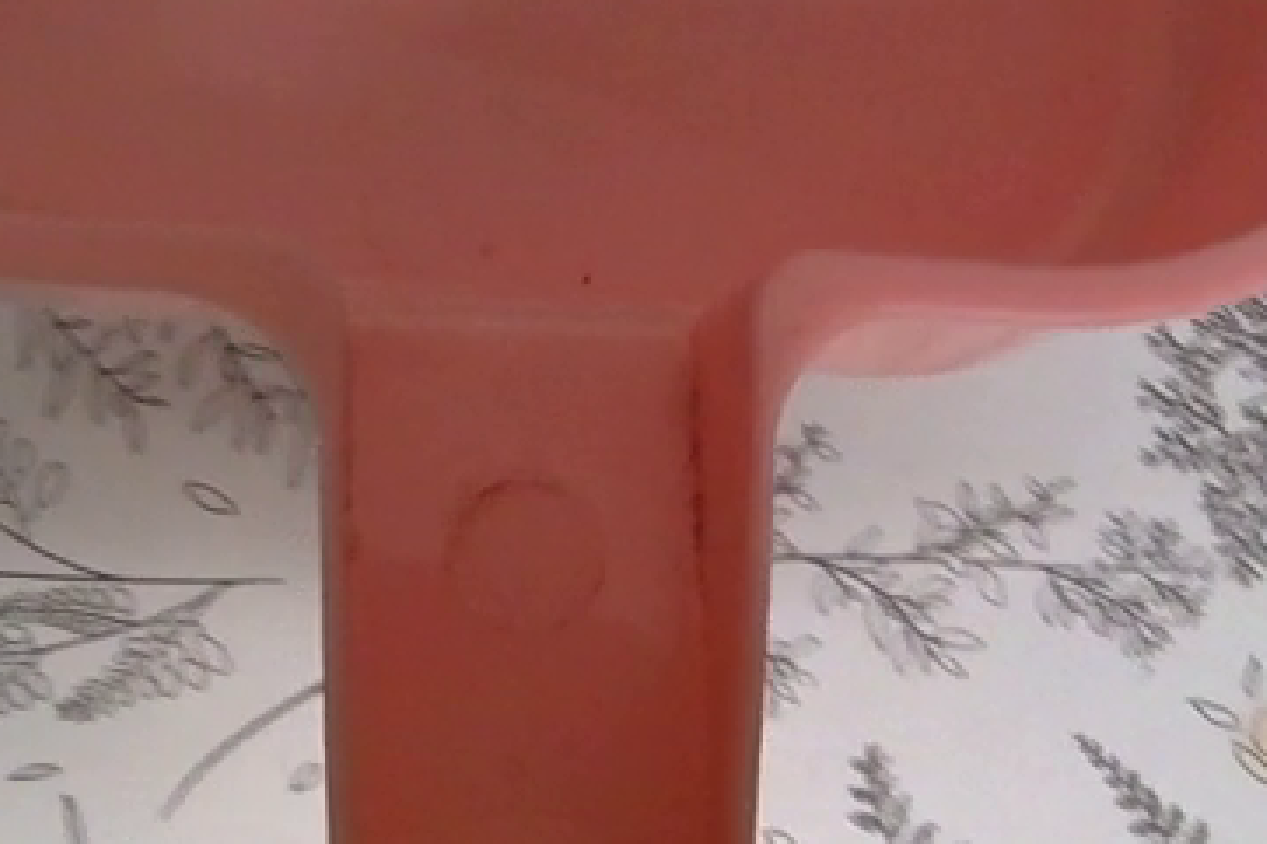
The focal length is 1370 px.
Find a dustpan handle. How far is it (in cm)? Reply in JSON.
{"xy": [544, 534], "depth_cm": 7.3}
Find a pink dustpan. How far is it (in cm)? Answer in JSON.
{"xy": [600, 43], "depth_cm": 10.9}
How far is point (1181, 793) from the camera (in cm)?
17.4
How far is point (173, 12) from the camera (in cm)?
10.6
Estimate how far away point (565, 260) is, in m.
0.106
